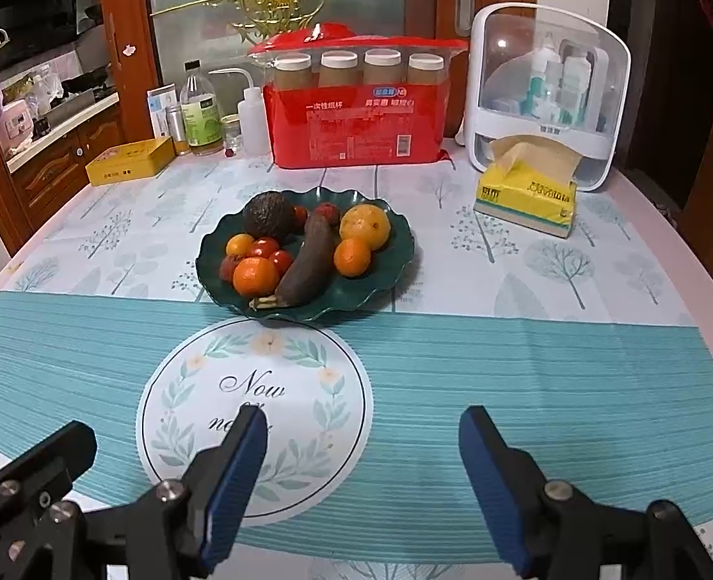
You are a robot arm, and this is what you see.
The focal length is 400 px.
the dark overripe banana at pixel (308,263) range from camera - 380 millimeters
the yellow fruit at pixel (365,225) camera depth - 406 millimeters
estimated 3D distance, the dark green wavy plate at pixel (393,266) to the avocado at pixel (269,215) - 147 millimeters
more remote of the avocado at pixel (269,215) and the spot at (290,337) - the avocado at pixel (269,215)
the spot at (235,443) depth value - 96 millimeters
